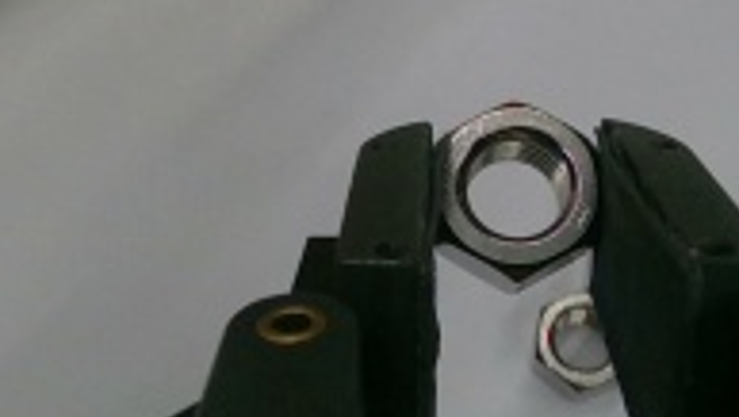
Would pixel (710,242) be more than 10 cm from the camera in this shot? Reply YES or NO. NO
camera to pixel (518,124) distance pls ~9.8 cm
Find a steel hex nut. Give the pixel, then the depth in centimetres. (518,197), 20.9 cm
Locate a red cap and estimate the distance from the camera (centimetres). not in view
